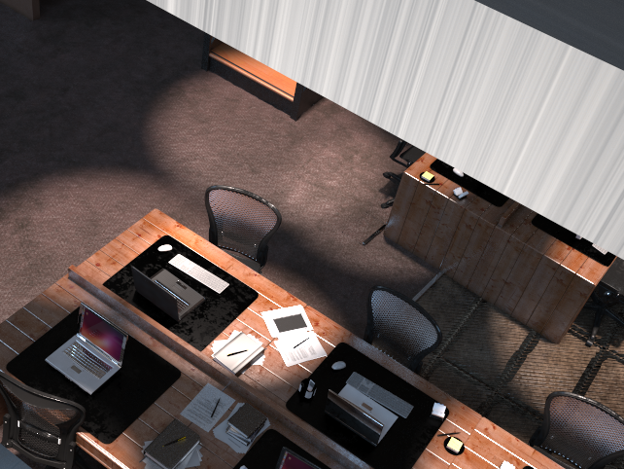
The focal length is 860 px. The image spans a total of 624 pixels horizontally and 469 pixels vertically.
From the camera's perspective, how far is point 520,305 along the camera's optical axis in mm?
7092

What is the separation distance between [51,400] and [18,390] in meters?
0.20

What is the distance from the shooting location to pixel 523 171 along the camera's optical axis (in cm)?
29

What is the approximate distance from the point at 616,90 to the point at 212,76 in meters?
8.83

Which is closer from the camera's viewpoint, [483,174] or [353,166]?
[483,174]

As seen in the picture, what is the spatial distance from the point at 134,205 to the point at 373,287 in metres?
2.57

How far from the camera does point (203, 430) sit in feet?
16.6

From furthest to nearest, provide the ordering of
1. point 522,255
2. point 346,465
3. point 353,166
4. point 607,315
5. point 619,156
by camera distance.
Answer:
point 353,166, point 607,315, point 522,255, point 346,465, point 619,156

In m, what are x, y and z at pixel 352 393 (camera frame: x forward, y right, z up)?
(5.39, 0.25, -1.00)

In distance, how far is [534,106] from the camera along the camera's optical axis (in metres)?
0.28

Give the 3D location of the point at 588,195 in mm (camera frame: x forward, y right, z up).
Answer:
(285, 90, 13)

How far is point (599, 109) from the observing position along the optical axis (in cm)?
27

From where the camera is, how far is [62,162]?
7574 millimetres

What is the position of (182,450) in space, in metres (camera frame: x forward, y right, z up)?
(4.88, -0.75, -1.24)

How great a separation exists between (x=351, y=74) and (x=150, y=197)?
728cm

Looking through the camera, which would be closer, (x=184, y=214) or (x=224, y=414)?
(x=224, y=414)

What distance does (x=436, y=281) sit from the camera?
24.1ft

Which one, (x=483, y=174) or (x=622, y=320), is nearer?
(x=483, y=174)

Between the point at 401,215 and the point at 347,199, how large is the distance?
683 millimetres

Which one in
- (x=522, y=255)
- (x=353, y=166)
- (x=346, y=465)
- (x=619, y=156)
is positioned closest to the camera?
(x=619, y=156)

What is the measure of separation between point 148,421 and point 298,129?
414 cm

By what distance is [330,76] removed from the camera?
0.32 metres

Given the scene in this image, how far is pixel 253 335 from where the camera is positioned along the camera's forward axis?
5639mm
